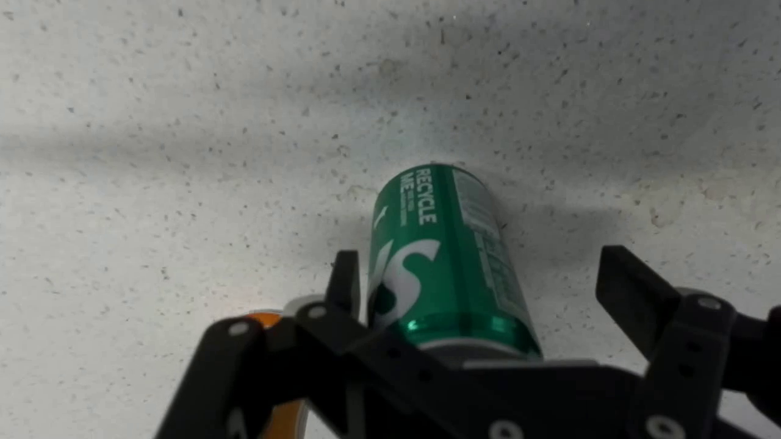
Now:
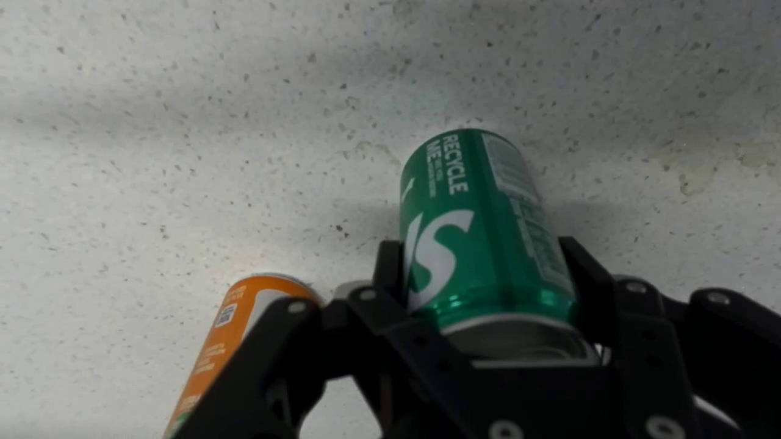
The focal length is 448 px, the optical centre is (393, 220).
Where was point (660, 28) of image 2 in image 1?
[621, 81]
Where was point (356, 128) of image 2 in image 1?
[348, 173]
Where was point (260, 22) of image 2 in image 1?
[257, 82]
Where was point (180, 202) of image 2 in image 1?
[181, 245]
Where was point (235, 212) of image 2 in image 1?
[234, 253]
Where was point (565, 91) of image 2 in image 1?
[539, 136]
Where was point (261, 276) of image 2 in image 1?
[259, 313]
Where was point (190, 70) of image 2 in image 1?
[192, 125]
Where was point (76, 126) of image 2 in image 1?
[83, 177]
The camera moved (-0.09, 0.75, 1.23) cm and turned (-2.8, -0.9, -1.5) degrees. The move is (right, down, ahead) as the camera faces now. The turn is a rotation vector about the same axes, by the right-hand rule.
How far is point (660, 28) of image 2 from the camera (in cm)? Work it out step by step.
Match in image 1: (621, 81)
Lens distortion: small
Corrected for the turn = (621, 81) rotated by (2.8, 0.9, 1.5) degrees = (638, 62)
Disparity in y = 62 - 28 = 34 px
Pixels from centre = 62 - 220 = -158 px
Depth = (focal length · move down - pixels from centre · move ahead) / disparity = (448 · 0.75 - (-158) · 1.23) / 34 = (336 - (-194.34)) / 34 = 530.34 / 34 = 15.6 cm
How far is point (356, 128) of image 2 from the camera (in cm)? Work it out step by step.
Match in image 1: (348, 173)
Lens distortion: small
Corrected for the turn = (348, 173) rotated by (2.8, 0.9, 1.5) degrees = (356, 150)
Disparity in y = 150 - 128 = 22 px
Pixels from centre = 150 - 220 = -70 px
Depth = (focal length · move down - pixels from centre · move ahead) / disparity = (448 · 0.75 - (-70) · 1.23) / 22 = (336 - (-86.1)) / 22 = 422.1 / 22 = 19.2 cm
